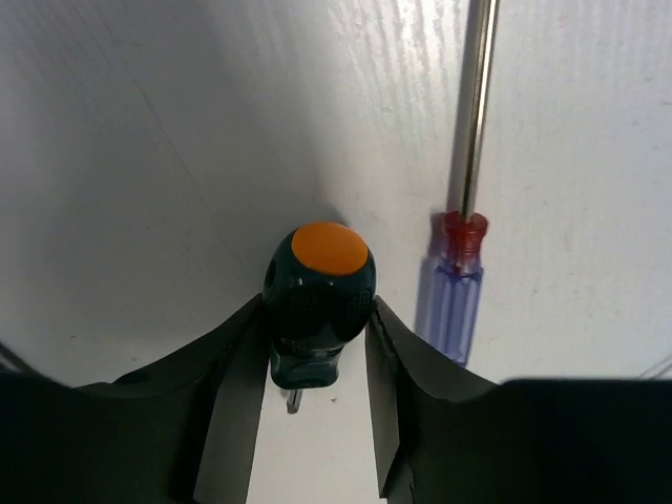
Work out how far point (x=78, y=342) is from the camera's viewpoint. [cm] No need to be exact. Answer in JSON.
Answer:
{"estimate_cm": 15}
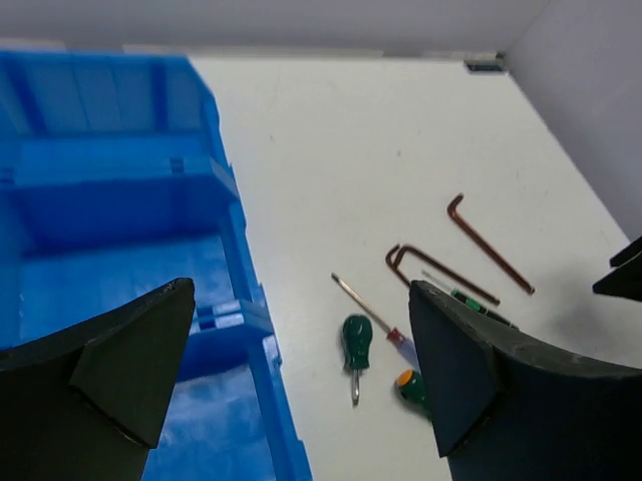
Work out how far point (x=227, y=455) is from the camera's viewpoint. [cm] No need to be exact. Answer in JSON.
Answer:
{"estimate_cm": 37}
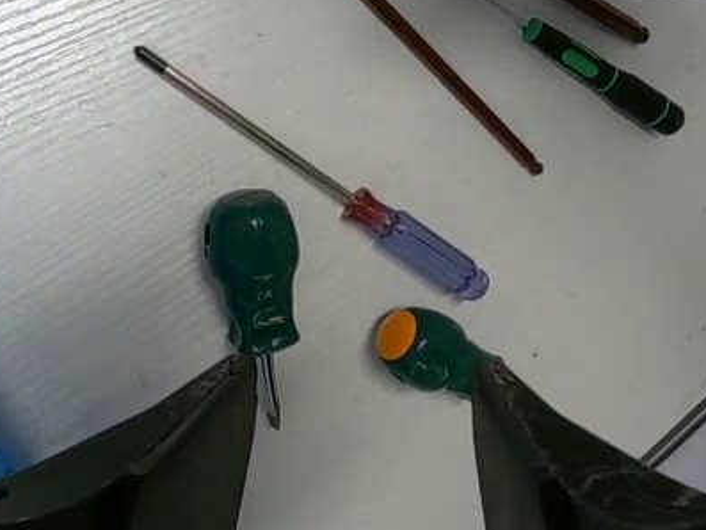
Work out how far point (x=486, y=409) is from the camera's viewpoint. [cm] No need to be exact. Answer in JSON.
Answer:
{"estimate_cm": 12}
